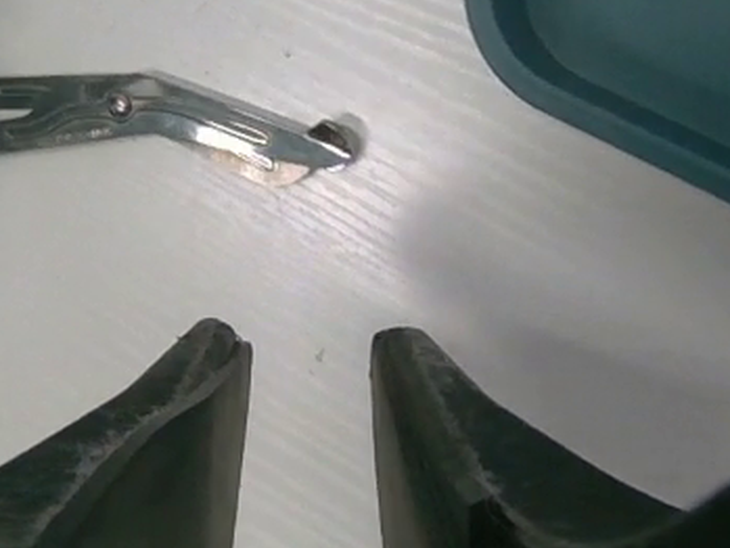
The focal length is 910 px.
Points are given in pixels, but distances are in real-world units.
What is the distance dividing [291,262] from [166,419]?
10.4 cm

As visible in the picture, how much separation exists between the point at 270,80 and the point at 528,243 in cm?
6.4

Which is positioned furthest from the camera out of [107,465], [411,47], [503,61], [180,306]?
[180,306]

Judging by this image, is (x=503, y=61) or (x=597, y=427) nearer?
(x=503, y=61)

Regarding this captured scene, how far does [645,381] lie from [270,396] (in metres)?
0.083

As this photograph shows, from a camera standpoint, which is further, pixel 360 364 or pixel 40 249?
pixel 40 249

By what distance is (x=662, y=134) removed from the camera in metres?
0.149

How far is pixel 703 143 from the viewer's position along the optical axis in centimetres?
16.0

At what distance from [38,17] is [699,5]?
0.476ft

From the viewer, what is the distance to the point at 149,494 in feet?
0.262

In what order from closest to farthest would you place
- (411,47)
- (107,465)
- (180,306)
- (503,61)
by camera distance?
(107,465), (503,61), (411,47), (180,306)

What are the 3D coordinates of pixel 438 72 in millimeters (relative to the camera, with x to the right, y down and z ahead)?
(14, -41, 180)

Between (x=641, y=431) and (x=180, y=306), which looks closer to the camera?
(x=641, y=431)

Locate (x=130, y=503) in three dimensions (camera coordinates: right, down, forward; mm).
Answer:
(-20, 19, 76)

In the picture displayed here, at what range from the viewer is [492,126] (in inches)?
7.05

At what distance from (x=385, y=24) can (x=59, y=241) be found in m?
0.098

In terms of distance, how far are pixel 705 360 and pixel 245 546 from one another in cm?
11.6

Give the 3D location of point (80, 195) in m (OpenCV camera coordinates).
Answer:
(-0.069, -0.019, 0.215)

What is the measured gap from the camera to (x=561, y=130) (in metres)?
0.175

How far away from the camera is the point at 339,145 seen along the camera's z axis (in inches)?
7.36

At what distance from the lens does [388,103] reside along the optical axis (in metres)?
0.185

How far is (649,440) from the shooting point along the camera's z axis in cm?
18.3

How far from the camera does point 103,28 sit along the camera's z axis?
0.665 ft
